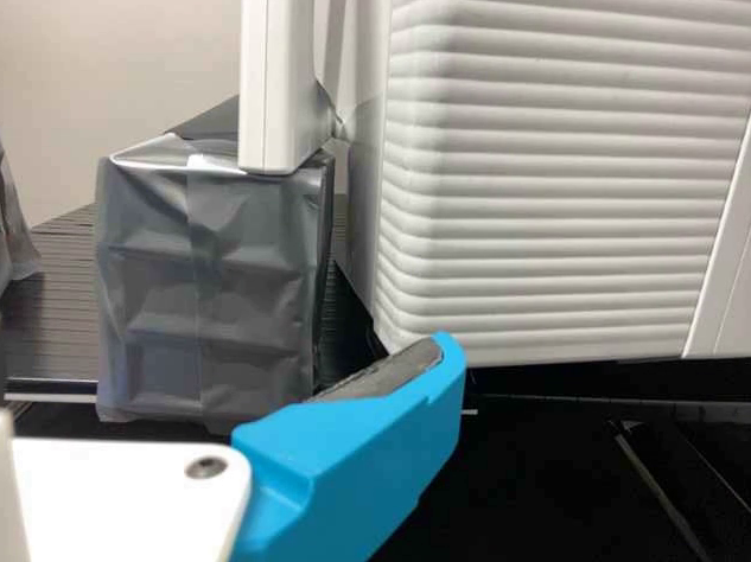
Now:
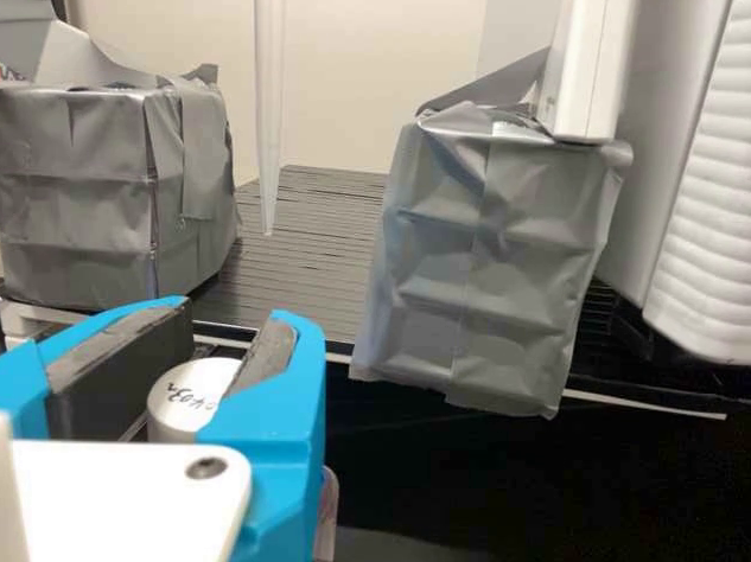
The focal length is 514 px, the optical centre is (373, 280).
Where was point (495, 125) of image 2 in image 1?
[191, 157]
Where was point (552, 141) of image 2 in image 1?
[244, 172]
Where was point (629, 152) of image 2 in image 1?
[318, 180]
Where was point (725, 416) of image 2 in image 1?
[477, 411]
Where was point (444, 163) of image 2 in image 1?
[145, 196]
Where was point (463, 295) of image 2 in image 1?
[195, 326]
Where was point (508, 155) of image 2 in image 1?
[207, 187]
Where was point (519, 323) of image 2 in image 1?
[255, 348]
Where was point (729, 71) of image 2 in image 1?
[392, 103]
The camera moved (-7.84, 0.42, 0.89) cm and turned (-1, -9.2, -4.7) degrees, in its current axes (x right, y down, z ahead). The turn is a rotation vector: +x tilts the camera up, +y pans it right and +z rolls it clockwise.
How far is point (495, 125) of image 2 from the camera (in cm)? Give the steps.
Same point in image 1: (191, 157)
Lens distortion: small
Without the rotation = (191, 157) rotated by (1, 9.2, 4.7) degrees = (289, 142)
Shift in x = 289 − 495 = -206 px
Pixels from centre = 289 − 373 = -84 px
Depth = (focal length × move right − pixels from centre × move ahead) ÷ shift = (514 × (-7.84) − (-84) × 0.89) ÷ (-206) = (-4029.76 − (-74.76)) ÷ (-206) = -3955 ÷ (-206) = 19.2 cm
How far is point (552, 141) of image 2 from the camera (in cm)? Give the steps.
Same point in image 1: (244, 172)
Lens distortion: small
Without the rotation = (244, 172) rotated by (1, 9.2, 4.7) degrees = (338, 159)
Shift in x = 338 − 552 = -214 px
Pixels from centre = 338 − 373 = -35 px
Depth = (focal length × move right − pixels from centre × move ahead) ÷ shift = (514 × (-7.84) − (-35) × 0.89) ÷ (-214) = (-4029.76 − (-31.15)) ÷ (-214) = -3998.61 ÷ (-214) = 18.7 cm
